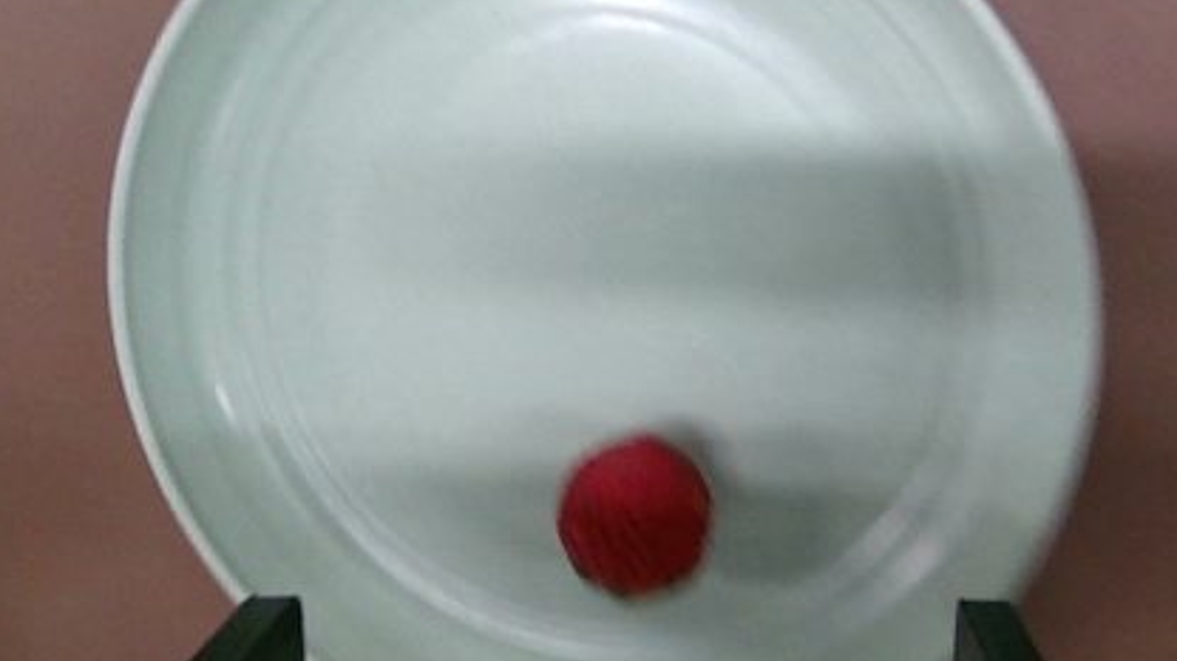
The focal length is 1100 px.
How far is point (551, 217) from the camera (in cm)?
23.0
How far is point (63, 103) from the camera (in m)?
0.253
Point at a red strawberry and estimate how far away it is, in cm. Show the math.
Position in the image: (639, 497)
Opposite edges: (566, 552), (705, 483)
Size in the image = sqrt((705 - 566)^2 + (552 - 483)^2) = 155 px
Actual size: about 3.2 cm
Depth = focal length * actual size / size in the image = 1100 * 3.2 / 155 = 22.7 cm
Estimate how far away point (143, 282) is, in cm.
22.5
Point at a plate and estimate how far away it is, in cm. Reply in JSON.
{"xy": [574, 123], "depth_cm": 22.6}
